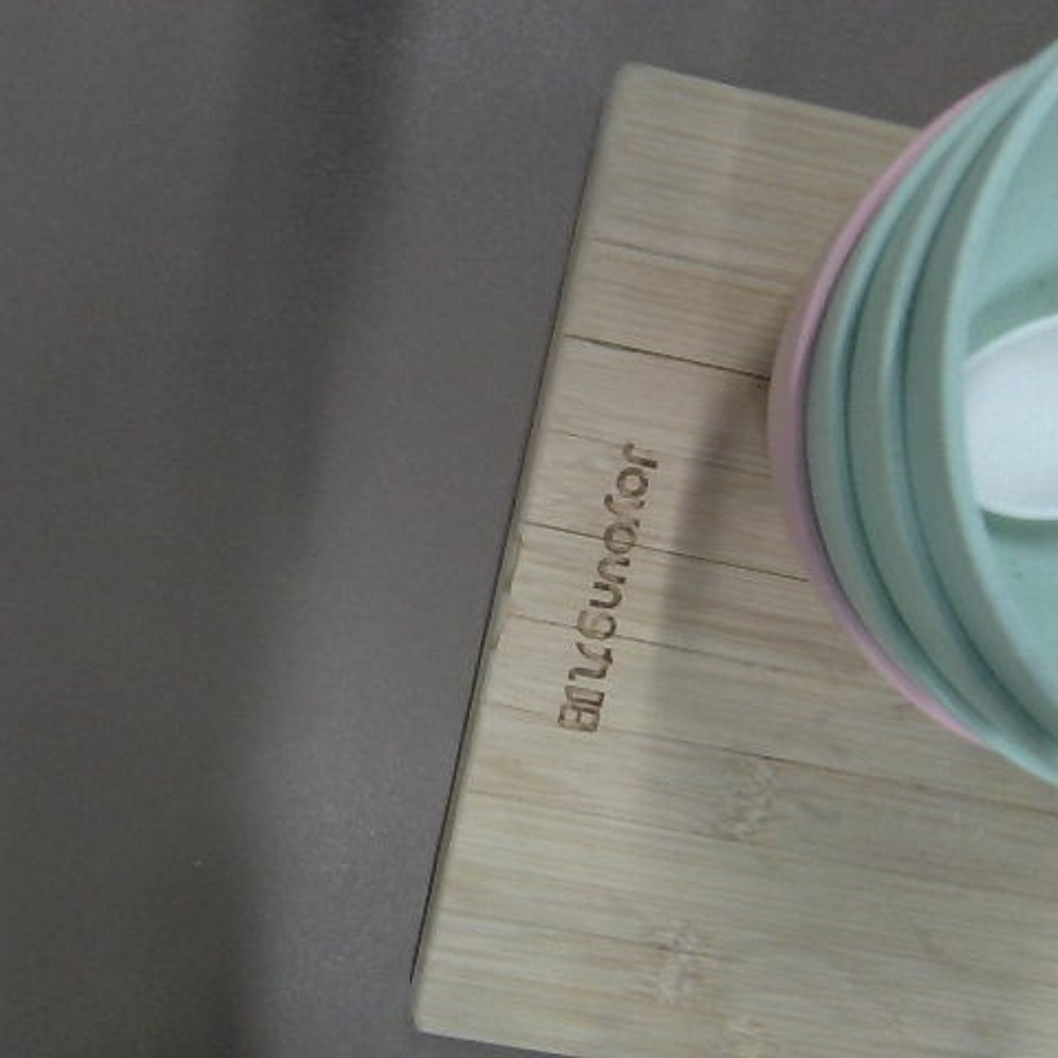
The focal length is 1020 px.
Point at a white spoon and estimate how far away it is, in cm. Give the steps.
Position in the image: (1048, 386)
Endpoints: (1046, 318), (1046, 519)
Size in the image = 519 - 318 = 201 px
Physical size: about 3.5 cm
Distance = focal length * physical size / size in the image = 1020 * 3.5 / 201 = 17.8 cm
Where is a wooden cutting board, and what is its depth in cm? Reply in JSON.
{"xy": [719, 849], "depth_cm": 25.4}
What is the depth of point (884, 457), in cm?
15.0
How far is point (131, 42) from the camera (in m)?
0.243
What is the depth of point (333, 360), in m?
0.253
